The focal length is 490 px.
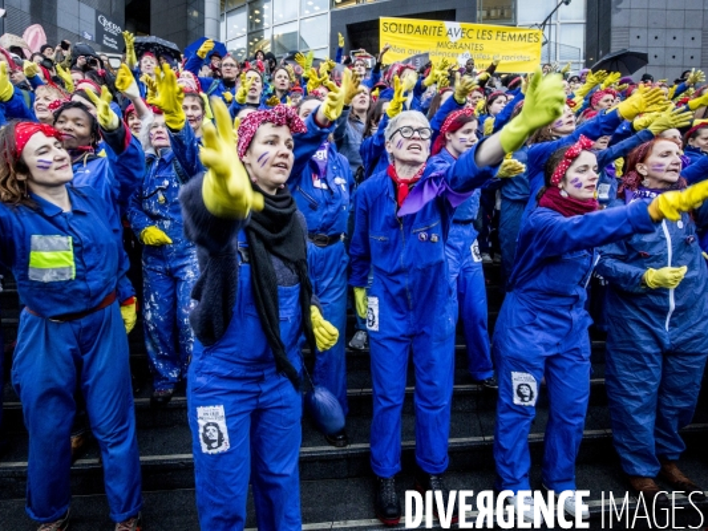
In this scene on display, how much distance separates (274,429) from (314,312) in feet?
1.77

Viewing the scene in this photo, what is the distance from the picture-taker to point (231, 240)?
5.53 ft

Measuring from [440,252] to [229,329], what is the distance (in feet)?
4.23

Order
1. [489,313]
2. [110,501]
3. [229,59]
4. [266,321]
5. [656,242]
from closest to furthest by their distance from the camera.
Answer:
[266,321], [110,501], [656,242], [489,313], [229,59]

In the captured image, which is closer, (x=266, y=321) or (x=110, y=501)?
(x=266, y=321)

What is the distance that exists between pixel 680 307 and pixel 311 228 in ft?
7.80

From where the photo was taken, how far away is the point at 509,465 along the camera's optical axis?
288 cm

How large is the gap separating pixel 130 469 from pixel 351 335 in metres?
2.28

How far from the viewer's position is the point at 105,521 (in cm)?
279

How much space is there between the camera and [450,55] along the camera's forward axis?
1226cm

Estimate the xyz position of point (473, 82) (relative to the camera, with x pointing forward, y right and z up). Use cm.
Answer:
(390, 95, 145)

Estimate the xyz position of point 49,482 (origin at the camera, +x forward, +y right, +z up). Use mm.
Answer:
(2445, -1523, -1087)

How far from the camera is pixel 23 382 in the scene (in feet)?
7.70

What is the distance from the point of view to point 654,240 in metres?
3.04

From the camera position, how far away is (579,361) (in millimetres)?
2855

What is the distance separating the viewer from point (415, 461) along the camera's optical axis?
10.5 feet

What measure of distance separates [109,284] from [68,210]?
0.41 meters

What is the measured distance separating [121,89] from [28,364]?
1.65 meters

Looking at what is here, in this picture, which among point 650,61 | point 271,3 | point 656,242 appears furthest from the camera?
point 271,3

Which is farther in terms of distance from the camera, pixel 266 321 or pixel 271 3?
pixel 271 3

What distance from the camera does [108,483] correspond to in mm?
2493

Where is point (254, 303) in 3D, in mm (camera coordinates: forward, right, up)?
(1966, -400, -152)

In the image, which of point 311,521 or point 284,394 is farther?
point 311,521
